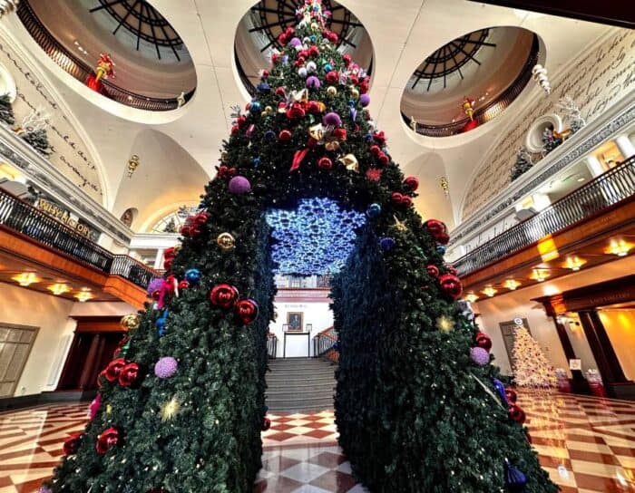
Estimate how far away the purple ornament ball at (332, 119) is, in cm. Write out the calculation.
Endpoints: (322, 121), (341, 121)
Actual span ≈ 13.5 cm
Span in pixels = 341 − 322 = 19 px
Focal length ≈ 260 px
Depth = focal length × actual span / span in pixels = 260 × 13.5 / 19 = 184.7 cm
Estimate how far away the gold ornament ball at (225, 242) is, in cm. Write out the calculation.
Endpoints: (216, 241), (235, 241)
Actual span ≈ 10.6 cm
Span in pixels = 235 − 216 = 19 px
Depth = focal length × actual span / span in pixels = 260 × 10.6 / 19 = 145.1 cm
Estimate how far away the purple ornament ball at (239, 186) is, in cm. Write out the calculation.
Endpoints: (228, 185), (250, 185)
Actual span ≈ 14.2 cm
Span in pixels = 250 − 228 = 22 px
Depth = focal length × actual span / span in pixels = 260 × 14.2 / 22 = 167.8 cm
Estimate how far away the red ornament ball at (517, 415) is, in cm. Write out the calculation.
Endpoints: (509, 406), (525, 421)
Actual span ≈ 10.8 cm
Span in pixels = √((525 − 509)² + (421 − 406)²) = 22 px
Depth = focal length × actual span / span in pixels = 260 × 10.8 / 22 = 127.6 cm
